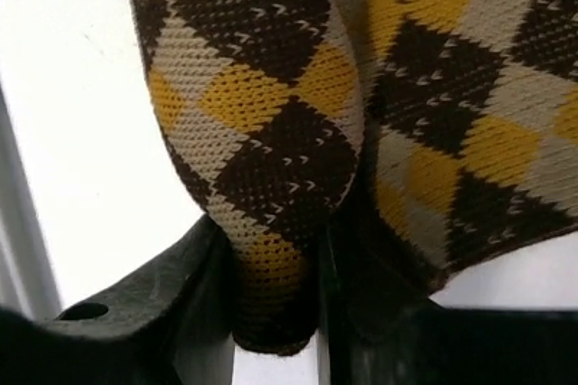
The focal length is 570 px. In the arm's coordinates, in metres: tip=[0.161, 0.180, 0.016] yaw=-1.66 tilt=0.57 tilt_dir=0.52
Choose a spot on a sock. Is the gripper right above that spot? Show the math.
Sock: pixel (518, 38)
Spot straight below the gripper: (291, 188)
Error right in the picture ~ 0.053 m
Error up in the picture ~ 0.051 m
Picture right, in the arm's axes = (cos(yaw), sin(yaw)) = (cos(-1.66), sin(-1.66)) = (-0.089, -0.996)
Picture up, in the arm's axes = (-sin(yaw), cos(yaw)) = (0.996, -0.089)
Move = error right * picture right + error up * picture up = 0.053 * (-0.089, -0.996) + 0.051 * (0.996, -0.089) = (0.046, -0.057) m
Goal = tip + move = (0.161, 0.180) + (0.046, -0.057) = (0.207, 0.123) m
Length of the move = sqrt(0.046**2 + (-0.057)**2) = 0.073 m
Lined up (within 0.02 m)? 0.073 >= 0.02, so no
